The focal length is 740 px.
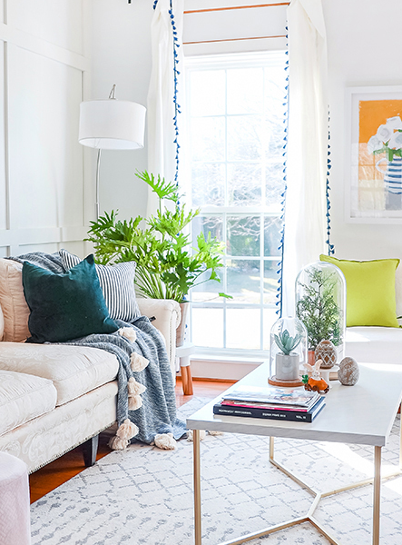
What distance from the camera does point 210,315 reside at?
5.31 m

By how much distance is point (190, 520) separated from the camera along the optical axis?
272cm

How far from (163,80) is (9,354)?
8.33 ft

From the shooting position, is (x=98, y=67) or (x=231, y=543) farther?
(x=98, y=67)

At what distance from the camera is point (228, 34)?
5065 mm

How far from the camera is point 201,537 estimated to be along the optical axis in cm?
254

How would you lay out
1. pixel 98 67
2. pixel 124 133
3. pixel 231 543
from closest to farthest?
pixel 231 543 → pixel 124 133 → pixel 98 67

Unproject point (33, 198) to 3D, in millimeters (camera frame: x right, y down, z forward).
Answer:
(-1061, -467, 4666)

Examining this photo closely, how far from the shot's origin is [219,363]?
5.17m

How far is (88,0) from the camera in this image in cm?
529

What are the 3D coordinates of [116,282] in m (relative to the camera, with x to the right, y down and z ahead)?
(-0.46, 0.05, 4.01)

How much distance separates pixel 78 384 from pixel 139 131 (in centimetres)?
199

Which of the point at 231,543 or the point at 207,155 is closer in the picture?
the point at 231,543

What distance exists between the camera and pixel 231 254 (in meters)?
5.25

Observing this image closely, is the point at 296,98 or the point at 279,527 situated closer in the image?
the point at 279,527

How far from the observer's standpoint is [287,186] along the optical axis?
487 cm

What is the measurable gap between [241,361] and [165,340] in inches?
43.0

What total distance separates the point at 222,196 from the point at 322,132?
0.84 m

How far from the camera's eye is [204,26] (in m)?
5.11

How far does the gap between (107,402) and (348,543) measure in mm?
1348

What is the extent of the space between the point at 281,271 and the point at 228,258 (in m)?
0.49

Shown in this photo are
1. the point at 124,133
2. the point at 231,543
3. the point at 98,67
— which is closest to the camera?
the point at 231,543

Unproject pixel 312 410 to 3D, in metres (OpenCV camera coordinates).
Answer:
(0.36, 0.44, 2.37)
